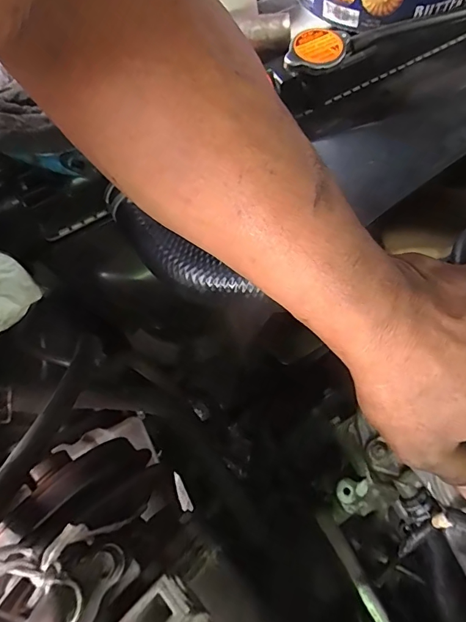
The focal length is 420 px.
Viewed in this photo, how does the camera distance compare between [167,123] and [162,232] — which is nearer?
[167,123]

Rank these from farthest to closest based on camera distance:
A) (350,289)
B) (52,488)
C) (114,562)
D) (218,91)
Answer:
1. (52,488)
2. (114,562)
3. (350,289)
4. (218,91)

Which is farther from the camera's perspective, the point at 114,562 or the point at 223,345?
the point at 223,345

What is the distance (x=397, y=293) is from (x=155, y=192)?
0.401ft

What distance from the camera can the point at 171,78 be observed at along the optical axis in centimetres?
16.0

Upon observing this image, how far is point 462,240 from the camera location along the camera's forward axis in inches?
10.96

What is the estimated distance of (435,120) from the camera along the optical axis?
1.044 feet

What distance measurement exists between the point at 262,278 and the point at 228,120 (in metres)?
0.075

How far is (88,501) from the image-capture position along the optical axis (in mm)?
273

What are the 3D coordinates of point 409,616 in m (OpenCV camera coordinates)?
(0.183, 0.309, 0.466)

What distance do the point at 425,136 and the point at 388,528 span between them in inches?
15.05

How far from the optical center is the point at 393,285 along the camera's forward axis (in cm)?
19.6

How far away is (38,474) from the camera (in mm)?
290

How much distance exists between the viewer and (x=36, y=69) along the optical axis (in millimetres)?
174

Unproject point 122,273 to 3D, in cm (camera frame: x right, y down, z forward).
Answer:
(-9.2, -3.4, 35.7)

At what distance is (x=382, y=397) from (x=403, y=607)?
0.386 m

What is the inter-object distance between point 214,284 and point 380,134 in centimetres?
19.4

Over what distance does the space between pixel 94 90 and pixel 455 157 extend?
0.268 meters

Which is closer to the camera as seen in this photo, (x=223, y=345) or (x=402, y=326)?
(x=402, y=326)

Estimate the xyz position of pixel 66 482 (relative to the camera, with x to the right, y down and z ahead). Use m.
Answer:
(-0.102, 0.103, 0.282)

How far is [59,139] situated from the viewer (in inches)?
11.09

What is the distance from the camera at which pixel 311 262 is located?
186 millimetres

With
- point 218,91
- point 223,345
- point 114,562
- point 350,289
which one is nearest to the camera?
point 218,91
